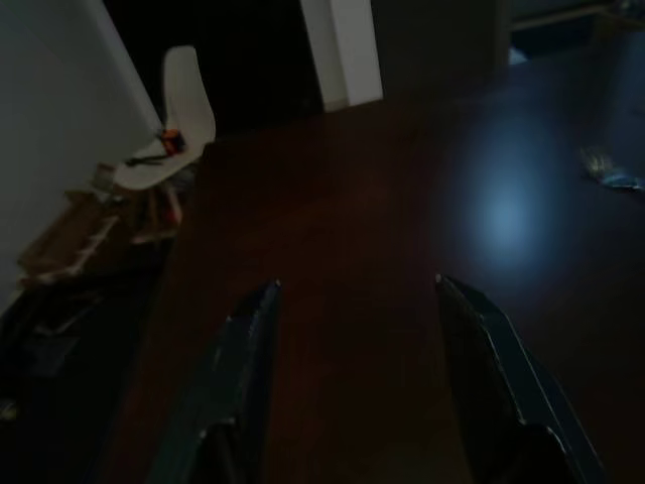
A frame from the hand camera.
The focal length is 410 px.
straight-line distance the spot at (265, 374) to the fork seen at (610, 171) ... 404 mm
Euclidean the spot at (259, 344)–the spot at (238, 443) ... 20 mm
the fork seen at (610, 171) depth estimate ... 373 mm
